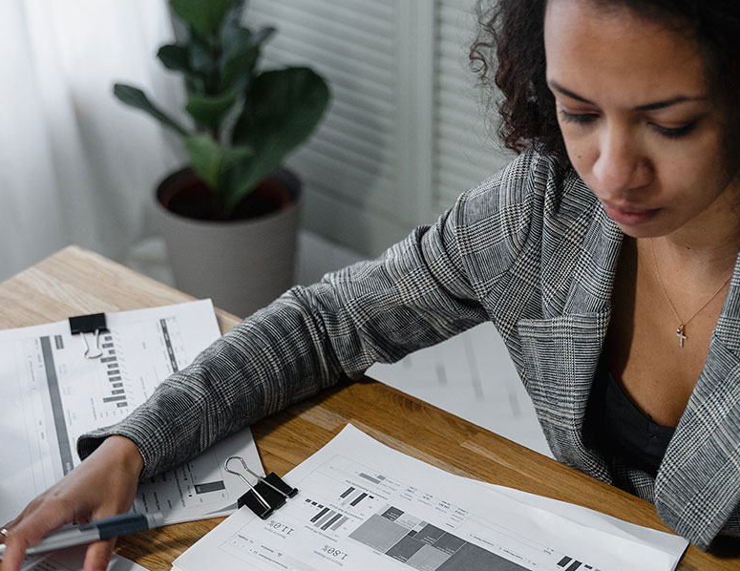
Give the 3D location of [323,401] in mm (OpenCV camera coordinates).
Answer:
(-53, 130, 1241)

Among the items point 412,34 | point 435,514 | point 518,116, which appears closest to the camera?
point 435,514

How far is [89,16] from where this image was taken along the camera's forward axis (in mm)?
2558

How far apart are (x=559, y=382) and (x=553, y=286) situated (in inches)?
4.1

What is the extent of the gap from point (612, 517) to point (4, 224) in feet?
6.13

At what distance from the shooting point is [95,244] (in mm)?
2813

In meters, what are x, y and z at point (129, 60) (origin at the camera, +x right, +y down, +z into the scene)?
(-0.58, -0.55, 2.69)

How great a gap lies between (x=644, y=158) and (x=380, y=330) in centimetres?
44

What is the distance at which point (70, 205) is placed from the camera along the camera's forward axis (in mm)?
2709

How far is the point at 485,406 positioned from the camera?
8.33 feet

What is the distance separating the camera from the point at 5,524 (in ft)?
3.43

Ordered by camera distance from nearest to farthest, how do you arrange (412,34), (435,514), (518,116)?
(435,514) < (518,116) < (412,34)

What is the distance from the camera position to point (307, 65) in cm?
284

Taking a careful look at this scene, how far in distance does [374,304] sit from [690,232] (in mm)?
359

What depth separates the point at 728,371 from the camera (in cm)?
106

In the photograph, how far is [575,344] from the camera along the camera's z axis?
1185mm

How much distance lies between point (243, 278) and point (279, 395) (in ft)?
4.73

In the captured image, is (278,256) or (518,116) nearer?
(518,116)

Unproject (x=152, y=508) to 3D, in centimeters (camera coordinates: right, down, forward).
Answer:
(-22, 22, 109)

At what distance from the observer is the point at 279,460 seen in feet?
3.76

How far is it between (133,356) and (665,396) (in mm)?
606

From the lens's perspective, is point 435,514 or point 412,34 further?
point 412,34

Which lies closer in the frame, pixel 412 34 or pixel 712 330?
pixel 712 330
